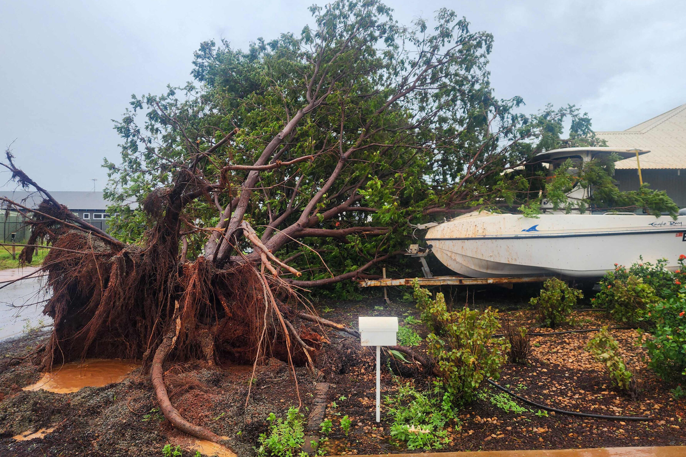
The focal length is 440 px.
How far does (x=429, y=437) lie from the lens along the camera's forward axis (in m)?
3.15

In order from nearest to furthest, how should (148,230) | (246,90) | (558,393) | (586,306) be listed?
(558,393), (148,230), (586,306), (246,90)

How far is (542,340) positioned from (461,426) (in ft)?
8.80

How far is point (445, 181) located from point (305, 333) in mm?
5353

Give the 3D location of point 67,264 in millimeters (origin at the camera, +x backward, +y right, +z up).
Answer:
(-4935, -3096, -399)

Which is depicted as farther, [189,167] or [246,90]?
[246,90]

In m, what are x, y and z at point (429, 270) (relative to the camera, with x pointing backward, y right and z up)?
(-8.22, 1.61, -0.78)

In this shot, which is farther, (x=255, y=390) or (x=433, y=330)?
(x=433, y=330)

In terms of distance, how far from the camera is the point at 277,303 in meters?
5.09

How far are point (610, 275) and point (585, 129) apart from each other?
5.55 metres

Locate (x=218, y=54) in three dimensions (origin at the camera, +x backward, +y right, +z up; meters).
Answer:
(-10.89, -3.10, 4.34)

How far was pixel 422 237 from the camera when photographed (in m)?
8.44

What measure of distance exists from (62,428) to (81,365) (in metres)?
1.85

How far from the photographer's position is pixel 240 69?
1004 cm

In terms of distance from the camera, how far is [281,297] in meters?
5.22

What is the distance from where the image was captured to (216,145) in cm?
499

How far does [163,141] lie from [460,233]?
7.03 m

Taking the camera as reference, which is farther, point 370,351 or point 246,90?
point 246,90

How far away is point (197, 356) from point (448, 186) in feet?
19.8

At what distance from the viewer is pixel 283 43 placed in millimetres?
9788

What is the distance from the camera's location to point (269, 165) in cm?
362

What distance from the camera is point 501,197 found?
8.52 m

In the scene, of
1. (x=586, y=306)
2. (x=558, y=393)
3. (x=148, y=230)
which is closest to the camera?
(x=558, y=393)
